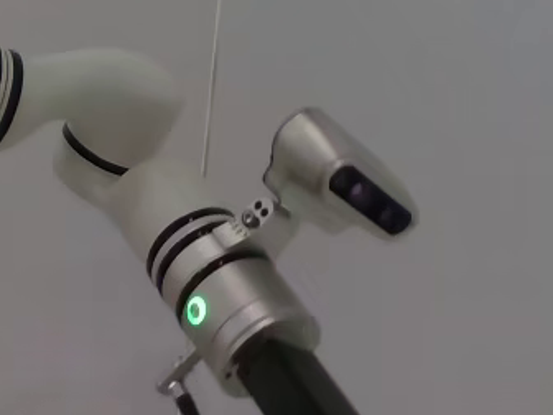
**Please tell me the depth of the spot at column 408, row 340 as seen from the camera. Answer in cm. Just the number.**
86.9

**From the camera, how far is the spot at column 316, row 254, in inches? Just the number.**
33.0

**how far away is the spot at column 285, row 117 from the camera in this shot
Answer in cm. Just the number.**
81.7

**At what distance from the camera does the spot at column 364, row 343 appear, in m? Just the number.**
0.858

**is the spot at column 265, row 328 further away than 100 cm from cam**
no

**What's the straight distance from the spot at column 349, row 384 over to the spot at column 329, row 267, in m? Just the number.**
0.103

